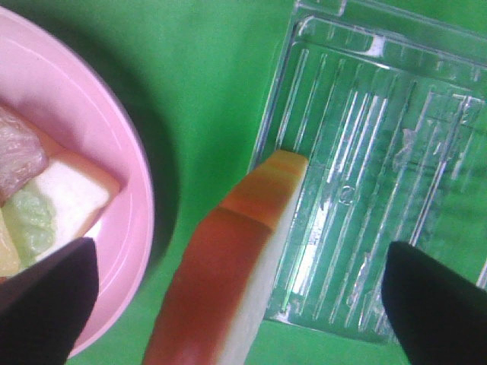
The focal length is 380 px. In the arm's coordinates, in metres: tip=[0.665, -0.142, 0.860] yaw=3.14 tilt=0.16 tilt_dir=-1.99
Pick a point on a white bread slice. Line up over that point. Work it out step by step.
White bread slice: at (210, 315)
Going straight down, the gripper lands at: (244, 268)
Error right in the image: about -0.011 m
Error up in the image: about 0.000 m
Image right, in the arm's axes = (cos(yaw), sin(yaw)) = (cos(3.14), sin(3.14)) = (-1.000, 0.002)
Image up, in the arm's axes = (-sin(yaw), cos(yaw)) = (-0.002, -1.000)
Move = error right * image right + error up * image up = -0.011 * (-1.000, 0.002) + 0.000 * (-0.002, -1.000) = (0.011, 0.000) m
New position = tip + move = (0.665, -0.142) + (0.011, 0.000) = (0.676, -0.142) m
Length of the move = sqrt(0.011^2 + 0.000^2) = 0.011 m
Lined up before moving (within 0.02 m)? 0.011 < 0.02, so yes
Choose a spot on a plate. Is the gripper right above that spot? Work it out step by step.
Plate: at (48, 83)
Going straight down, the gripper lands at: (244, 268)
Error right in the image: about -0.095 m
Error up in the image: about 0.056 m
Image right, in the arm's axes = (cos(yaw), sin(yaw)) = (cos(3.14), sin(3.14)) = (-1.000, 0.002)
Image up, in the arm's axes = (-sin(yaw), cos(yaw)) = (-0.002, -1.000)
Move = error right * image right + error up * image up = -0.095 * (-1.000, 0.002) + 0.056 * (-0.002, -1.000) = (0.095, -0.056) m
New position = tip + move = (0.665, -0.142) + (0.095, -0.056) = (0.760, -0.198) m
Length of the move = sqrt(0.095^2 + (-0.056)^2) = 0.110 m
Lined up (within 0.02 m)? 0.110 >= 0.02, so no
